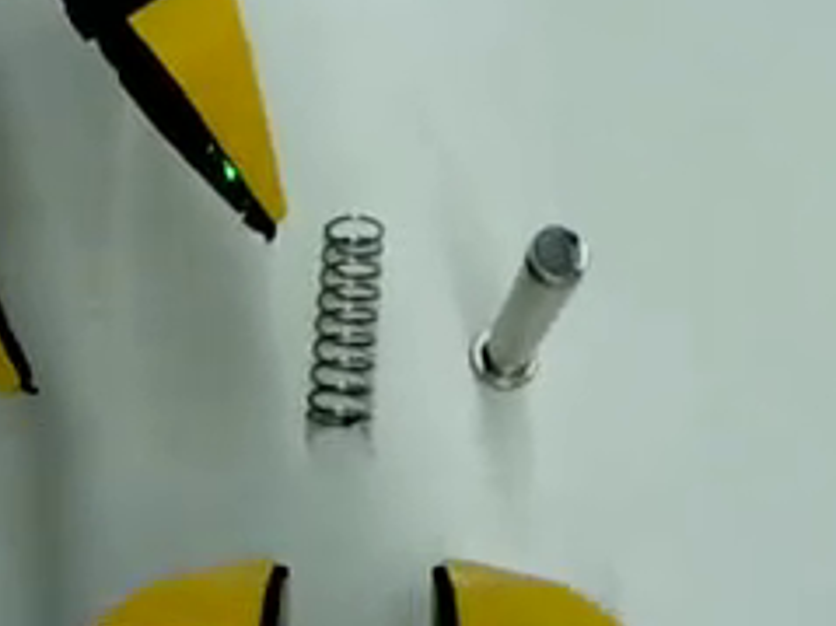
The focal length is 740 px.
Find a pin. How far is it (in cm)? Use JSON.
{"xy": [526, 306], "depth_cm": 13.8}
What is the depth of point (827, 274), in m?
0.190
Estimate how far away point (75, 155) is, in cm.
20.8
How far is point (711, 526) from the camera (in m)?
0.157
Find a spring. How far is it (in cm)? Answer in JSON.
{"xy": [344, 319], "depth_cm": 18.0}
